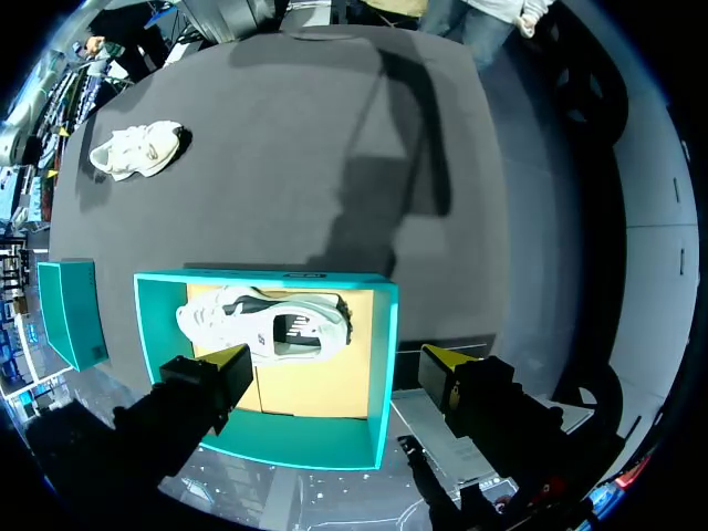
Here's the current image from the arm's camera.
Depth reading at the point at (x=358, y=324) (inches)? 15.2
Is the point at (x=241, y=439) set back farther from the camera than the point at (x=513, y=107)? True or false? False
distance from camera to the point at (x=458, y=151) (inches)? 14.9
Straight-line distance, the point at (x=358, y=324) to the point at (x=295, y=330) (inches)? 4.3
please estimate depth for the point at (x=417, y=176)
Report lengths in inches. 14.9
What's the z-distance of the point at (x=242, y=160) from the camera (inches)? 14.7
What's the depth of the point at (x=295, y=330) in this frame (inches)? 13.3
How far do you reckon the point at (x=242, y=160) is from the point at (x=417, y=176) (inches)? 12.5
